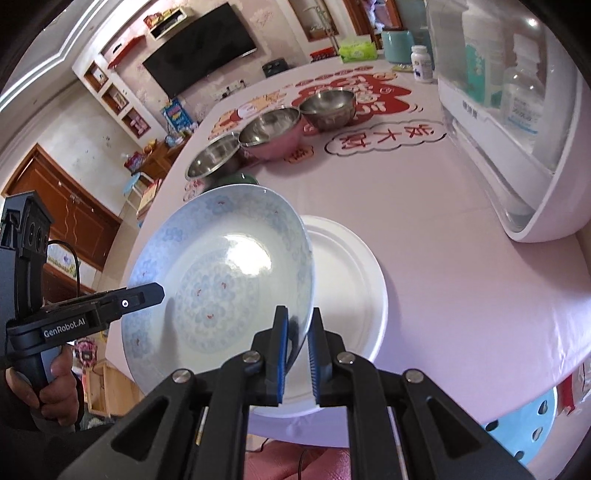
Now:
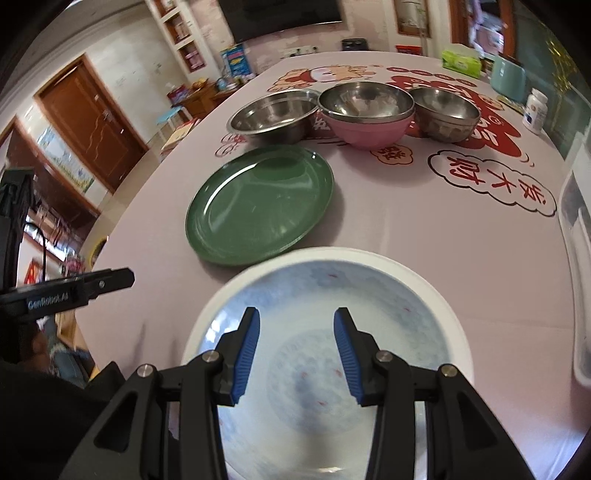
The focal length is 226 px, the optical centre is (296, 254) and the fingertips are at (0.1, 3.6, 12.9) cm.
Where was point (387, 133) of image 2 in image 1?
[287, 142]
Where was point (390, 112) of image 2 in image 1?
[288, 126]
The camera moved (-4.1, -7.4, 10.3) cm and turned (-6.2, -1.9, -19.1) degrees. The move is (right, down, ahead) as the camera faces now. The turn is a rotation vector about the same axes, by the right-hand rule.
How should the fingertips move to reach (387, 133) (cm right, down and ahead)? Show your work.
In image 1: (287, 142)
Lens distortion: too large to triangulate
Depth by eye ≈ 21.0 cm
Right of the camera ≈ 10.1 cm
Down from the camera ≈ -13.4 cm
From the fingertips = (right, down, depth) - fingertips = (10.1, -13.4, 21.0) - (0.1, 3.6, 12.9) = (10.0, -17.0, 8.1) cm
If I closed now, would that point be between the fingertips? no
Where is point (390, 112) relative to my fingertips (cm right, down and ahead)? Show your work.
In image 1: (288, 126)
Lens distortion: too large to triangulate
Depth by eye ≈ 22.8 cm
Right of the camera ≈ 12.0 cm
Down from the camera ≈ -18.1 cm
From the fingertips = (right, down, depth) - fingertips = (12.0, -18.1, 22.8) - (0.1, 3.6, 12.9) = (11.9, -21.7, 9.9) cm
If I closed now, would that point be between the fingertips? no
